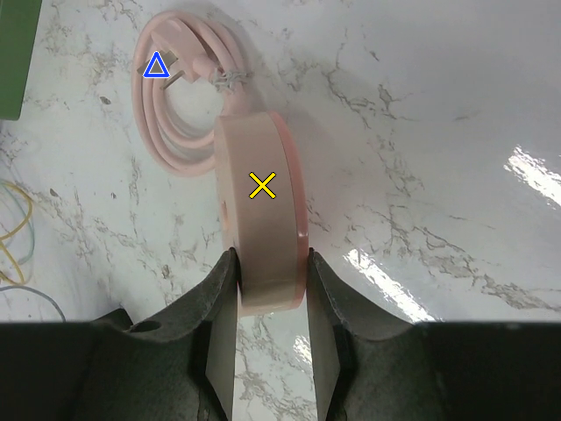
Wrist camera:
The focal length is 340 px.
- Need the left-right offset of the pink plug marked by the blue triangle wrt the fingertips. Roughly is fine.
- 8 centimetres left
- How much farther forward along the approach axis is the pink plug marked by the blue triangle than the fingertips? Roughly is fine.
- 14 centimetres
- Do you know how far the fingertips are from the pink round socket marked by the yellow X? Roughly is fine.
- 3 centimetres
